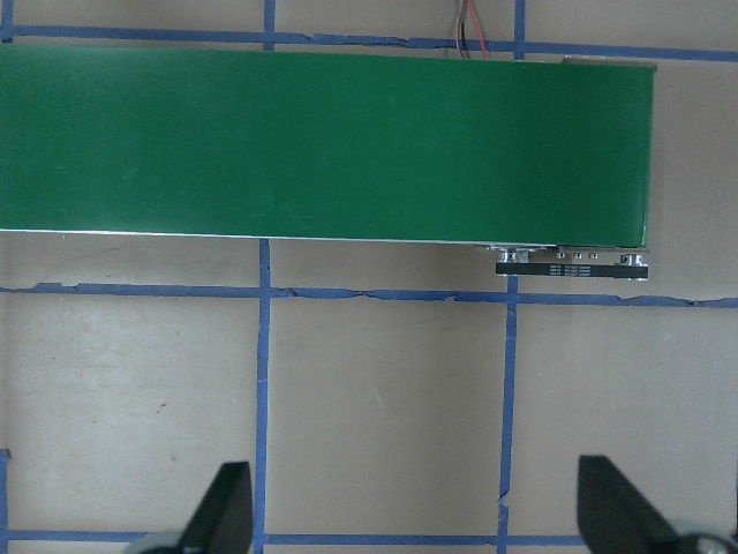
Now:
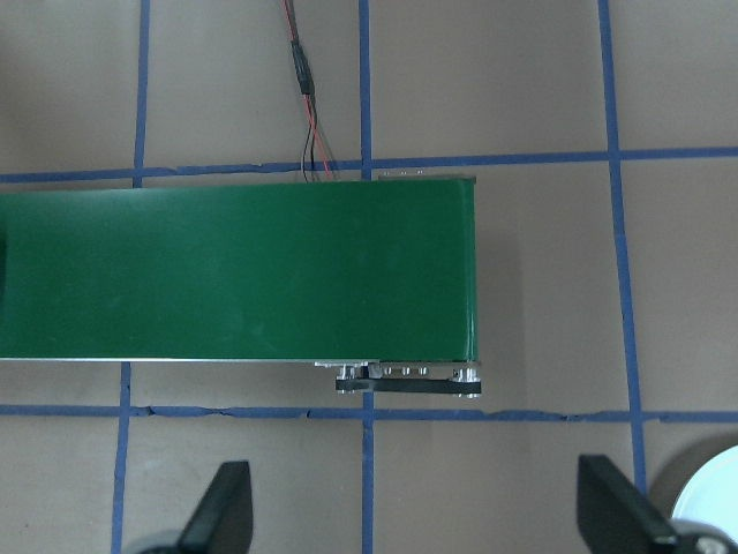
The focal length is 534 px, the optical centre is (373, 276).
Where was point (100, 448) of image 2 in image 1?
[241, 329]
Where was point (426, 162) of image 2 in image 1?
[580, 48]
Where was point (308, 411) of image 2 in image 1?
[454, 294]
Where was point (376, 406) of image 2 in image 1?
[520, 291]
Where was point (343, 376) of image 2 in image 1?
[504, 260]
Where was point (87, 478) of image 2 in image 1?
[227, 358]
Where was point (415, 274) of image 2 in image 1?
[598, 160]
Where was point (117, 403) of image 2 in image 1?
[256, 284]
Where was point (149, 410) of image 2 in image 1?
[291, 291]
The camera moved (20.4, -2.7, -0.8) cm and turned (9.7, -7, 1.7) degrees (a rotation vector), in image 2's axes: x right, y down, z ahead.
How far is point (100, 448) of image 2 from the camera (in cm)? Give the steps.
In image 1: (241, 329)
Lens distortion: small
Without the rotation = (241, 329) rotated by (-9.7, 7, -1.7) degrees = (309, 424)
Shift in x = 309 - 100 = 209 px
Pixels from centre = 309 - 373 = -64 px
Depth = (focal length * move right - pixels from centre * move ahead) / shift = (534 * 20.4 - (-64) * (-0.8)) / 209 = (10893.6 - 51.2) / 209 = 10842.4 / 209 = 51.9 cm
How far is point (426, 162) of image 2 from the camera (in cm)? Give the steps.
In image 1: (580, 48)
Lens distortion: small
Without the rotation = (580, 48) rotated by (-9.7, 7, -1.7) degrees = (639, 133)
Shift in x = 639 - 426 = 213 px
Pixels from centre = 639 - 373 = 266 px
Depth = (focal length * move right - pixels from centre * move ahead) / shift = (534 * 20.4 - 266 * (-0.8)) / 213 = (10893.6 - (-212.8)) / 213 = 11106.4 / 213 = 52.1 cm
